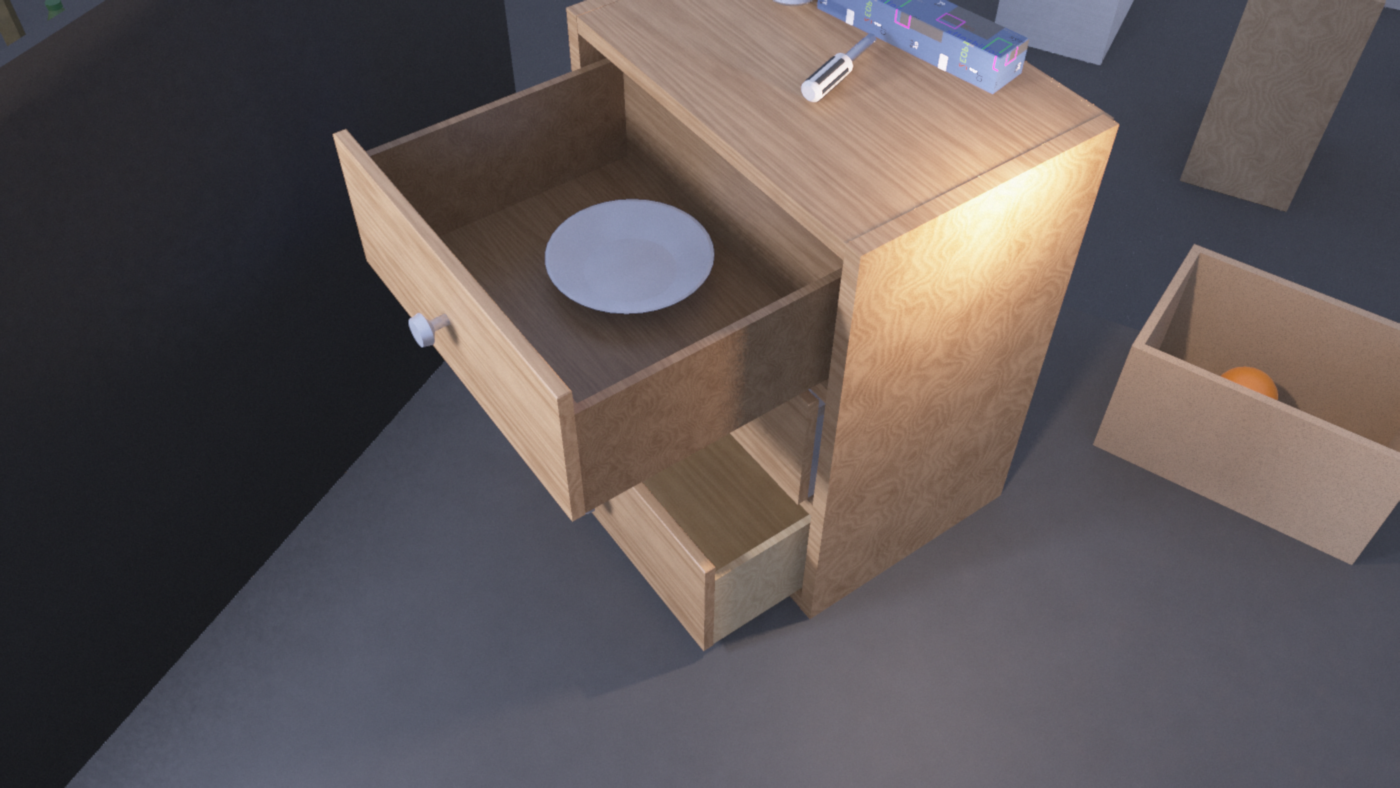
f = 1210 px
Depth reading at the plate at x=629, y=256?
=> Depth: 4 ft.
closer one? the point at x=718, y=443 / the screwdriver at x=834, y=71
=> The screwdriver at x=834, y=71 is the nearer one.
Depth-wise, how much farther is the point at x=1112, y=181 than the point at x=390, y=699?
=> Approximately 5 ft.
